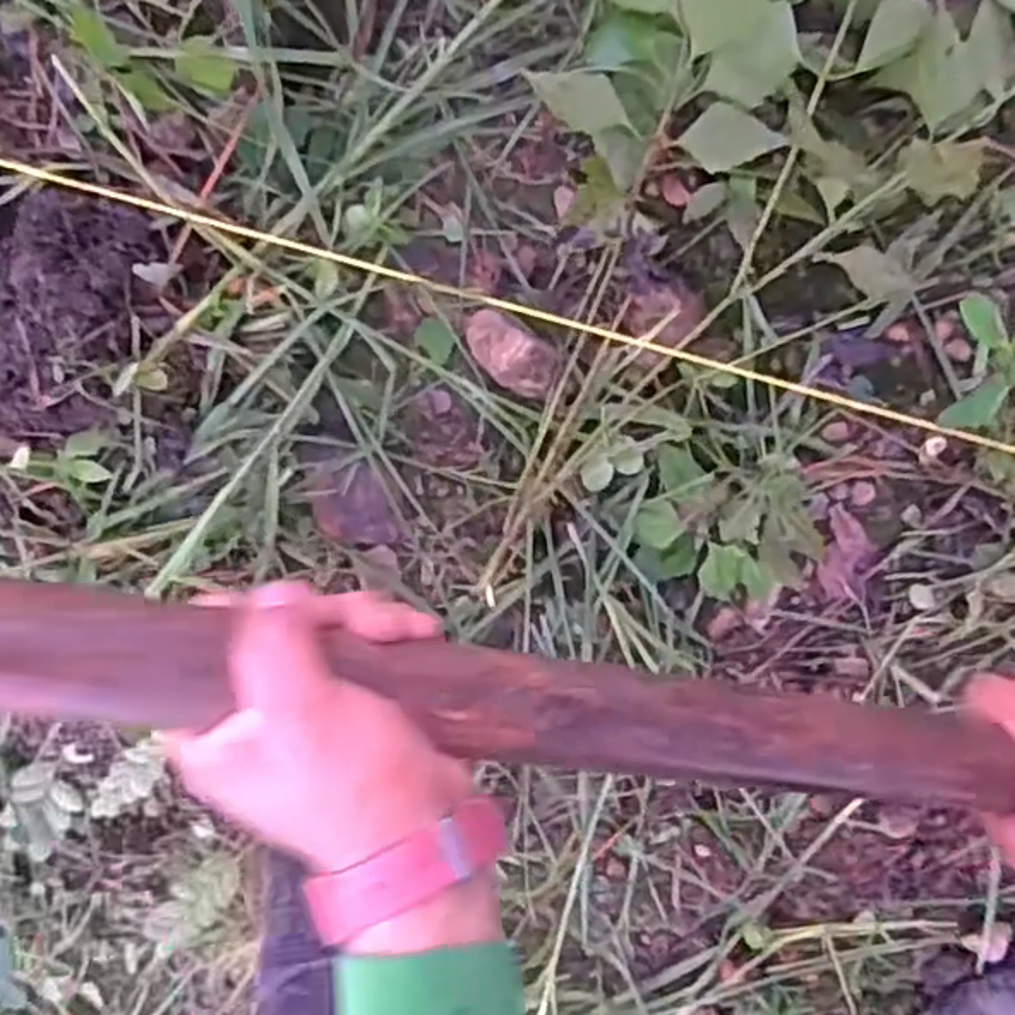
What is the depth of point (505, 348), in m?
0.761
